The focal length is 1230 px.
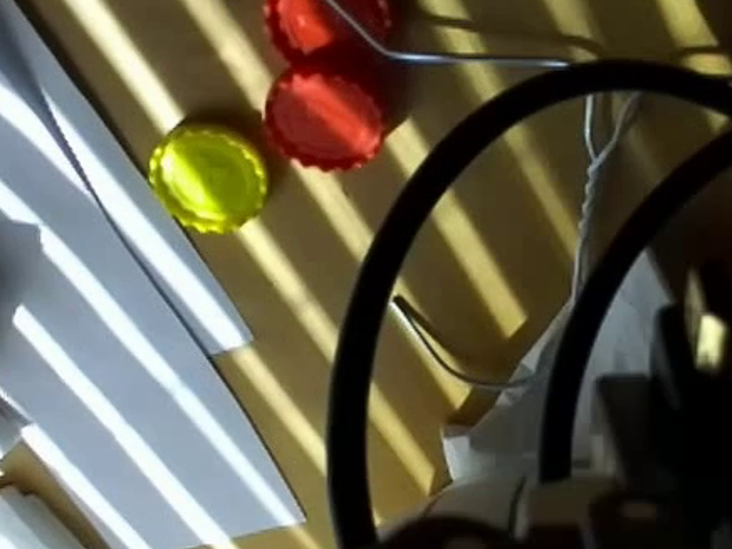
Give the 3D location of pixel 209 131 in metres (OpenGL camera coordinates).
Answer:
(-0.041, 0.037, -0.330)

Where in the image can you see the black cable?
(351, 403)

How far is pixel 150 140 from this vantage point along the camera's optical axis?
1.116 feet

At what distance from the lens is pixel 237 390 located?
1.280 feet

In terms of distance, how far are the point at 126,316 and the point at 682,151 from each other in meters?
0.171

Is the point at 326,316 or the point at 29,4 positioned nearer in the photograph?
the point at 29,4

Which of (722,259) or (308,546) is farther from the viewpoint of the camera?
(308,546)

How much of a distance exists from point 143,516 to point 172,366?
7.1 cm

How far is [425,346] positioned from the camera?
370 millimetres

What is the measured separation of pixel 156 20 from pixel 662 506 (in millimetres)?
229

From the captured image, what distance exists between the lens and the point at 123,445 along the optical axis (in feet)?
1.344

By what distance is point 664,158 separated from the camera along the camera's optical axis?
322 millimetres

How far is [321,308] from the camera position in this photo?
366 millimetres

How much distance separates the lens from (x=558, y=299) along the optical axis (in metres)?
0.354

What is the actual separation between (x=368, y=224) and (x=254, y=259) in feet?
0.119

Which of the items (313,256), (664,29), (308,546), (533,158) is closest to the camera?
(664,29)

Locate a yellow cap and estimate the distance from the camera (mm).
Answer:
(209,177), 337 mm

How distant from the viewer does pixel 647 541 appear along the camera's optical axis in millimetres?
119

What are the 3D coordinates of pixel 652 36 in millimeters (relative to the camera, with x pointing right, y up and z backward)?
(71, 59, -303)
